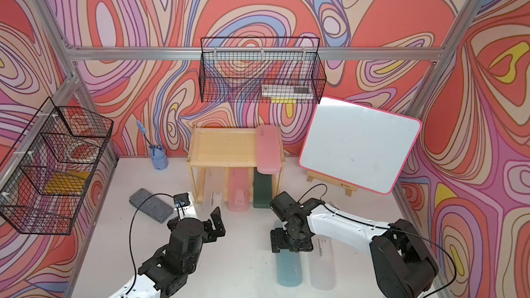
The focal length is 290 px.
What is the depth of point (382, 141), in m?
0.96
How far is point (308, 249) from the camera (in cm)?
85.2
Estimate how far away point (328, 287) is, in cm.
88.3
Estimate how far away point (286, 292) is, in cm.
87.5
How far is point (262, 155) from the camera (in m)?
0.95
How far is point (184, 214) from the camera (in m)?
0.68
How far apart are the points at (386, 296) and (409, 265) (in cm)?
7.3
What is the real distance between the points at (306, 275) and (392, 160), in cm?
49.1
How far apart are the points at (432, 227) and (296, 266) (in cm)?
52.4
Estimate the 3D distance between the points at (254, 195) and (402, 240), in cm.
57.1
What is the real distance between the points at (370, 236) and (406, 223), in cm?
6.9
